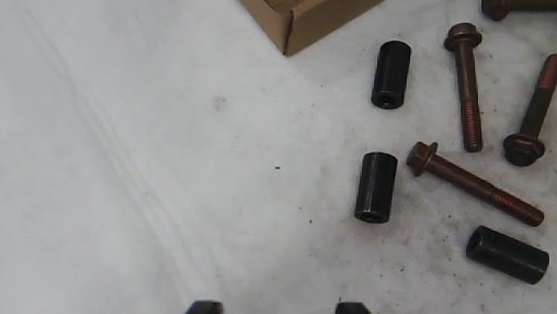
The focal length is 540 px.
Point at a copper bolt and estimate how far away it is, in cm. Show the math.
Position in the image: (463, 38)
Edges: (463, 23), (464, 147)
Size in the image = sqrt((464 - 463)^2 + (147 - 23)^2) = 124 px
True size ≈ 7.2 cm
Depth = focal length * true size / size in the image = 540 * 7.2 / 124 = 31.4 cm
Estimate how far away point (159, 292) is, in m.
0.26
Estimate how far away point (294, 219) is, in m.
0.27
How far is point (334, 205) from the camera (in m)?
0.28
